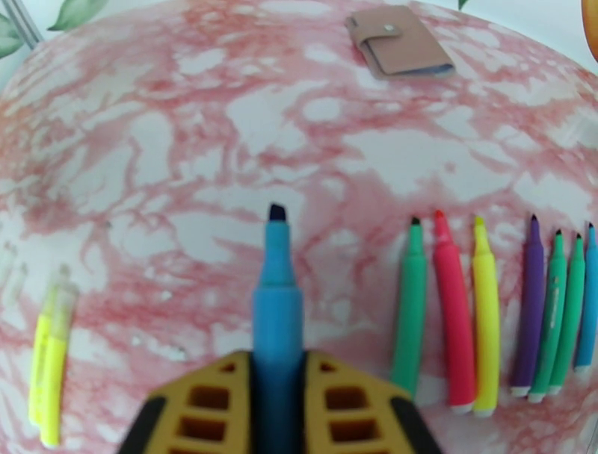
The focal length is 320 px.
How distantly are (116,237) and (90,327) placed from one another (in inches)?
2.67

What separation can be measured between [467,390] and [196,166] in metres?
0.227

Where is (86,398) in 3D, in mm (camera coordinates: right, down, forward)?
(-135, 126, 149)

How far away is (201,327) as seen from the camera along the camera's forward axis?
0.168 metres

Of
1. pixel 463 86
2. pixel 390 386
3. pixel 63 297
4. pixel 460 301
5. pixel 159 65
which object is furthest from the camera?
pixel 159 65

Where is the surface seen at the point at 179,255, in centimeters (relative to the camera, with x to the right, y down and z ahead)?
(-6.5, 2.5, 18.7)

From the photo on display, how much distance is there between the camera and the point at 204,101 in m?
0.241

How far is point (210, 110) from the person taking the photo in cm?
23.6

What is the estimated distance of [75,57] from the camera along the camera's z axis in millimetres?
328

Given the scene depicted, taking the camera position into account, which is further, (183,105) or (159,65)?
(159,65)

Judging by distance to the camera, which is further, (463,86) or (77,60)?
(77,60)

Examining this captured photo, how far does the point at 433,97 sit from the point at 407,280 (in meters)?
0.157

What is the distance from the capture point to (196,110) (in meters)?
0.237

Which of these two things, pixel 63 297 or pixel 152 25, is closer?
pixel 63 297

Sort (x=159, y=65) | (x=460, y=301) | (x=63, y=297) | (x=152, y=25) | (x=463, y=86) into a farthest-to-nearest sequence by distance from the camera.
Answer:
(x=152, y=25) → (x=159, y=65) → (x=463, y=86) → (x=63, y=297) → (x=460, y=301)

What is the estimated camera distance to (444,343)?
148 millimetres

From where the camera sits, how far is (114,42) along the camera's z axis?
0.319 metres

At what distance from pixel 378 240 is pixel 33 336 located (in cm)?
27.0

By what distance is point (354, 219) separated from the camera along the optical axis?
18.5cm

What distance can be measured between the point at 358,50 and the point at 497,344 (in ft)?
0.857

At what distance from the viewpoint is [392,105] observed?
0.220 meters

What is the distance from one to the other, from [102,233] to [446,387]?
0.250m

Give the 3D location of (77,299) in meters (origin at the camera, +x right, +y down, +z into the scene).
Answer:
(-0.148, 0.060, 0.180)
